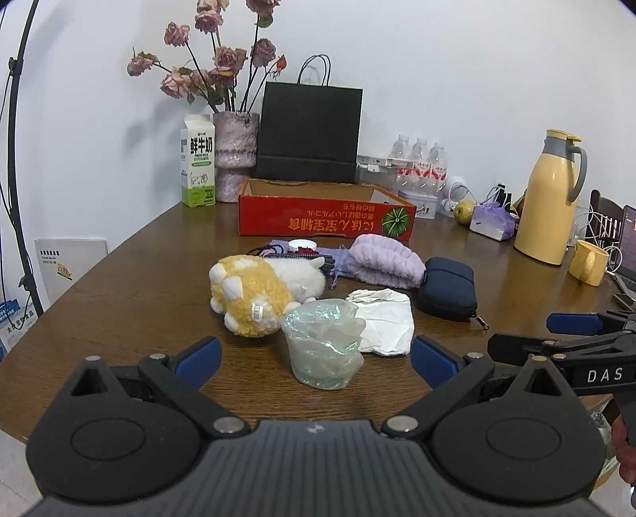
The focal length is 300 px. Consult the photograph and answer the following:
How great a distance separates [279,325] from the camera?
22.7 cm

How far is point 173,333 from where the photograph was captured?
0.249 m

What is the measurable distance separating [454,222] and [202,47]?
2.984 feet

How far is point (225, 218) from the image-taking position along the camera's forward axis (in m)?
0.610

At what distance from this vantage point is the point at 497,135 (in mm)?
834

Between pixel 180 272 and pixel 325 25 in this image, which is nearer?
pixel 180 272

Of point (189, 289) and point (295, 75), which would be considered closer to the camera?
point (189, 289)

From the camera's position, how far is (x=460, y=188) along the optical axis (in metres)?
0.830

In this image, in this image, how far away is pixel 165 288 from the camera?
322 millimetres

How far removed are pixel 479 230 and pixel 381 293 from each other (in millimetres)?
533

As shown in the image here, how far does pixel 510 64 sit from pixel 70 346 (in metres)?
1.343

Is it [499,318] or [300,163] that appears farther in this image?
[300,163]

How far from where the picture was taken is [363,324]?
212mm

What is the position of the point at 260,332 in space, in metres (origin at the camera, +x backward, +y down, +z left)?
(-0.226, 0.053, 0.043)

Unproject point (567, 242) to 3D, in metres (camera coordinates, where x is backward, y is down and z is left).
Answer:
(-0.525, -0.055, -0.604)

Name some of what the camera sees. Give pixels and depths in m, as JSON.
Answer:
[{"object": "plush toy", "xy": [262, 292], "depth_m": 0.220}, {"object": "shiny plastic bag", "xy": [324, 348], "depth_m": 0.193}]

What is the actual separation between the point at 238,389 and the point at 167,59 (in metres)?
0.940

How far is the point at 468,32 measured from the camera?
0.676 m
